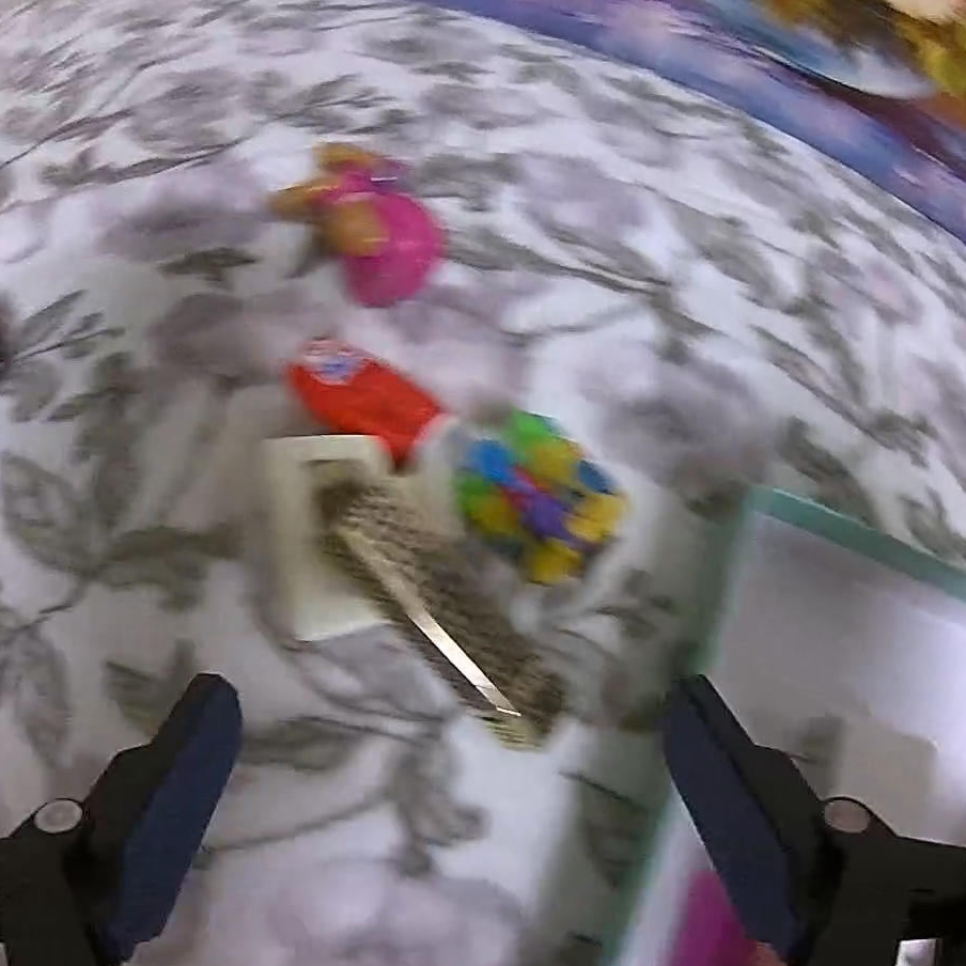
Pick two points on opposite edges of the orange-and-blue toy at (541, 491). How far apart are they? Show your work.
Physical size ≈ 3.6 cm
Edge pixels: (490, 543), (583, 451)
Size in the image = √((583 − 490)² + (543 − 451)²) = 131 px
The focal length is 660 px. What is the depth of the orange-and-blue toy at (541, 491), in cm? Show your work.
Distance from the camera = focal length × physical size ÷ size in the image = 660 × 3.6 ÷ 131 = 18.1 cm
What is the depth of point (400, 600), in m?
0.153
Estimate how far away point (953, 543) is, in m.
0.216
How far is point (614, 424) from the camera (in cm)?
21.8
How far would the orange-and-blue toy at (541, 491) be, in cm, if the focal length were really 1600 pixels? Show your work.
Distance from the camera = focal length × physical size ÷ size in the image = 1600 × 3.6 ÷ 131 = 44.0 cm
